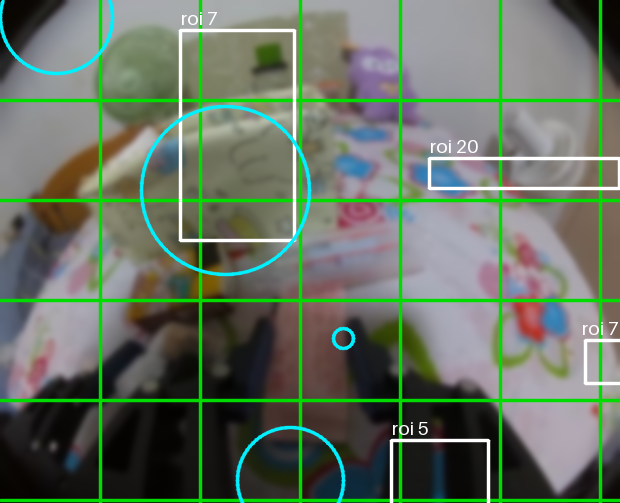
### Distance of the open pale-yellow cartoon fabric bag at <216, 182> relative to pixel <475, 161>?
Looks like 346 mm.

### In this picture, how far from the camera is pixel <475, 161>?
It's 264 mm away.

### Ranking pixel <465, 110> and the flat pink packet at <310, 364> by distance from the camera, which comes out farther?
Probably pixel <465, 110>.

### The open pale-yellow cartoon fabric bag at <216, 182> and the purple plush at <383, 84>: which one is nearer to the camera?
The open pale-yellow cartoon fabric bag is closer to the camera.

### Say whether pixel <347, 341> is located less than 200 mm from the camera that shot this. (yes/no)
Yes.

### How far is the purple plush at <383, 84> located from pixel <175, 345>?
They're about 518 mm apart.

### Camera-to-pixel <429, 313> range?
126 mm, roughly.

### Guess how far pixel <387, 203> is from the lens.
About 201 mm from the camera.

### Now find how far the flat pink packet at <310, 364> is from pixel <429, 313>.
Best guess: 75 mm.

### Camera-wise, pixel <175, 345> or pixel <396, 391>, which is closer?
Pixel <396, 391> is closer.

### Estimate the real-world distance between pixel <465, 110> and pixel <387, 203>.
About 601 mm.

